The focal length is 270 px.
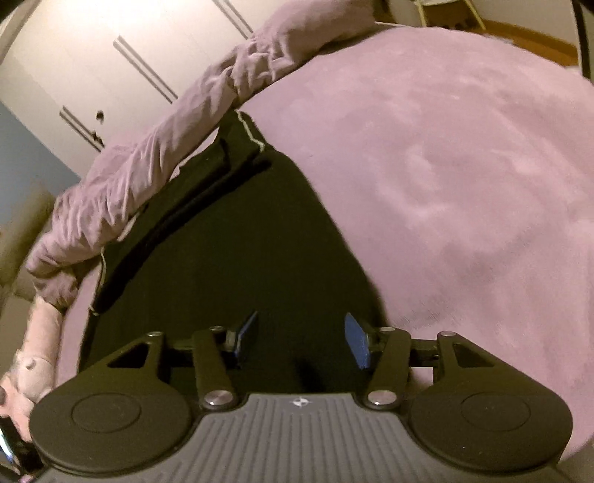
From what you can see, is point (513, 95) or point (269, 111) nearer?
point (513, 95)

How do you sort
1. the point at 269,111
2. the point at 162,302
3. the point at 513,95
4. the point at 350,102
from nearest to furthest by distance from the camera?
the point at 513,95, the point at 162,302, the point at 350,102, the point at 269,111

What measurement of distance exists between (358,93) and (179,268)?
356mm

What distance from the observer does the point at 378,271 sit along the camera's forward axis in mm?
191

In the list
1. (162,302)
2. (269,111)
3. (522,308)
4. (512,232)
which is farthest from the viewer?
(269,111)

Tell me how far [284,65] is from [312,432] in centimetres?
75.5

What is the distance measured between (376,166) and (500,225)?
0.132 m

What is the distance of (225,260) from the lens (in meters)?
0.290

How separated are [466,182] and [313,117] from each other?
0.909 feet

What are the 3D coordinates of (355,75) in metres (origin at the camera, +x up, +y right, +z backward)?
(0.303, 0.095, -0.406)

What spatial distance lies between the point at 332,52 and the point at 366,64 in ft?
0.621

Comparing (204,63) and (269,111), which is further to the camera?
(204,63)

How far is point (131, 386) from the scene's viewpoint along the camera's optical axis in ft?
0.173

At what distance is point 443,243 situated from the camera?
172mm

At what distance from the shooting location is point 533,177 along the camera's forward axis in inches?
5.77

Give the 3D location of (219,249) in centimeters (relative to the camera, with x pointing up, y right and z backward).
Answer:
(0.0, -9.3, -30.9)

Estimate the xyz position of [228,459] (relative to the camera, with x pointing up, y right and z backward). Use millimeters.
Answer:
(-37, -13, -38)

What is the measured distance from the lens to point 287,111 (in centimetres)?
45.9

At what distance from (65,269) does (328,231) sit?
1054mm

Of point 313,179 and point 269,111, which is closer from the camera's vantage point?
point 313,179

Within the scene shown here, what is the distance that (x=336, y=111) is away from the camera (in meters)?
0.363

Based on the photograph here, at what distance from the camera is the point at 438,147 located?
8.57 inches

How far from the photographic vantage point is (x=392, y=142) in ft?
0.836
